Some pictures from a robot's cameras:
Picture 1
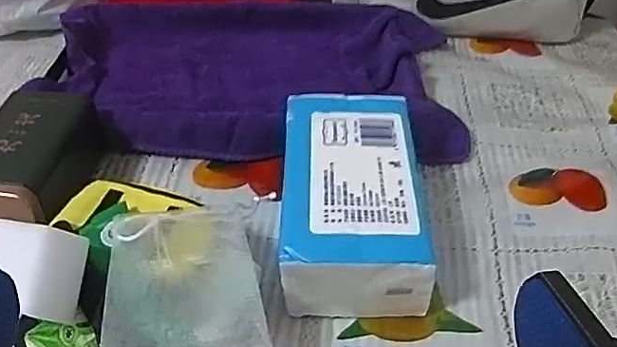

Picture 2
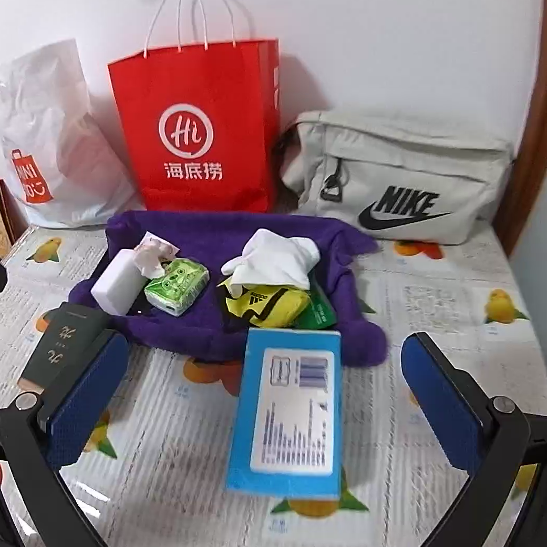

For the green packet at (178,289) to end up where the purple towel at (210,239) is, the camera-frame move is 2 centimetres to the right, 6 centimetres up and 11 centimetres forward.
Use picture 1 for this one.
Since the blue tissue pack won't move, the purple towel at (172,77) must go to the right in the image to meet it.
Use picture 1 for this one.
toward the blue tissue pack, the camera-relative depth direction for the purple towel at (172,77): closer
